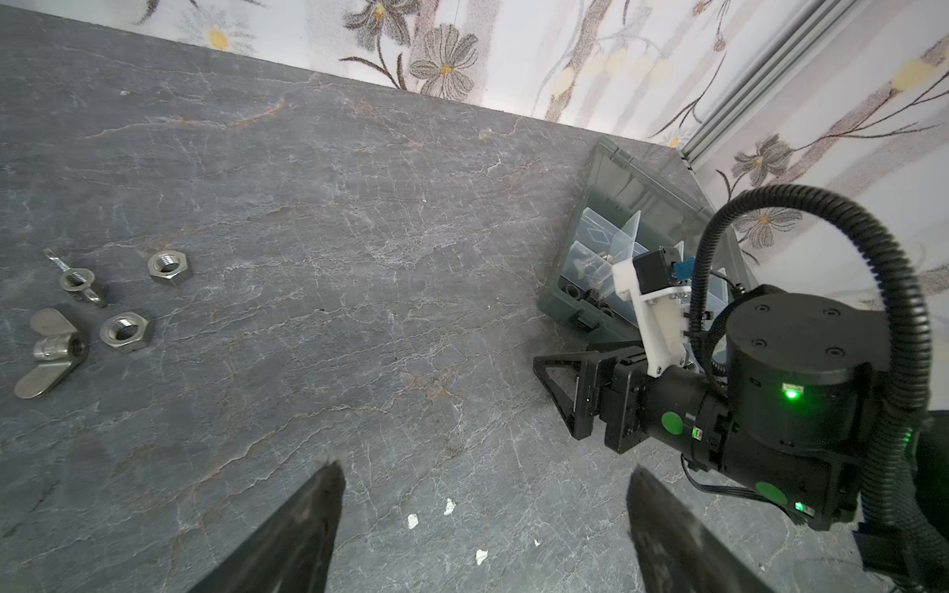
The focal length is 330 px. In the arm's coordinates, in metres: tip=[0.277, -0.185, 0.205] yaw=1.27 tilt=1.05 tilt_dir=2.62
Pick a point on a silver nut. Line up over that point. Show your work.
Silver nut: at (126, 330)
Spot straight below the gripper: (387, 499)
Offset right in the picture ≈ -0.202 m
Offset up in the picture ≈ 0.101 m
Picture right, in the arm's axes = (cos(yaw), sin(yaw)) = (cos(1.27), sin(1.27)) = (0.296, 0.955)
Picture up, in the arm's axes = (-sin(yaw), cos(yaw)) = (-0.955, 0.296)
Move = offset right * picture right + offset up * picture up = -0.202 * (0.296, 0.955) + 0.101 * (-0.955, 0.296) = (-0.156, -0.163) m
Goal = tip + move = (0.277, -0.185) + (-0.156, -0.163) = (0.121, -0.348) m
Distance to move = sqrt((-0.156)^2 + (-0.163)^2) = 0.226 m
Lined up before moving (within 0.02 m)? 0.226 >= 0.02, so no
